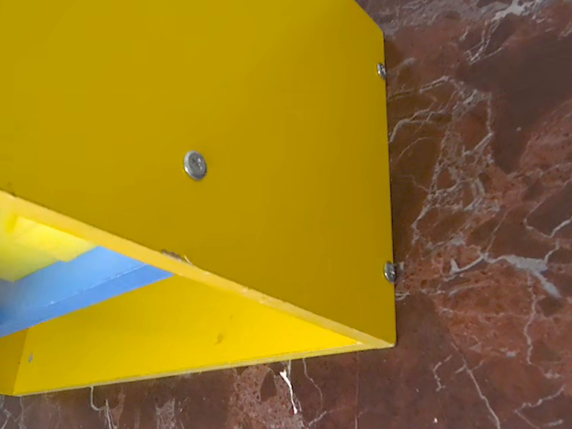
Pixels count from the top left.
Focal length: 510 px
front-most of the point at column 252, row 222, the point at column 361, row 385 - The point at column 252, row 222.
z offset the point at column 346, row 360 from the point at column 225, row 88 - 70 mm.
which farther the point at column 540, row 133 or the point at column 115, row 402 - The point at column 115, row 402.
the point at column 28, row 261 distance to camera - 241 mm.
